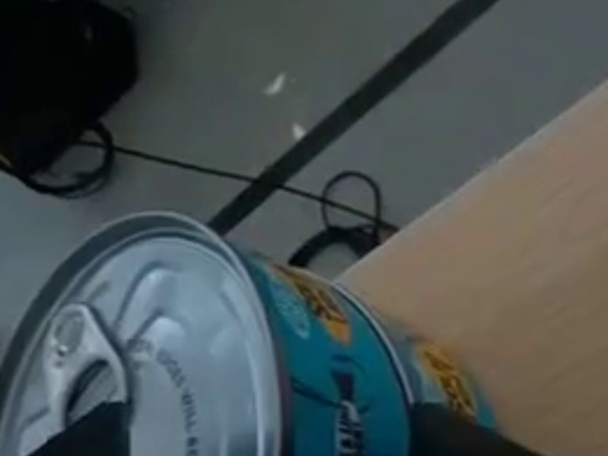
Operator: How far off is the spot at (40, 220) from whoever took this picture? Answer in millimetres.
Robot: 2365 mm.
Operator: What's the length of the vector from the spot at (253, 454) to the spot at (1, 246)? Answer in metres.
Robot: 2.611 m.
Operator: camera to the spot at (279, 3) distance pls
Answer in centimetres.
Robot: 193.9 cm.
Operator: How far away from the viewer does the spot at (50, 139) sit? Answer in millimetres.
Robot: 2254 mm.
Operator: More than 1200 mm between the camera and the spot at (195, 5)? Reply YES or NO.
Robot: YES.
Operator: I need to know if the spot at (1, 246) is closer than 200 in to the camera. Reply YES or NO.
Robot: YES.
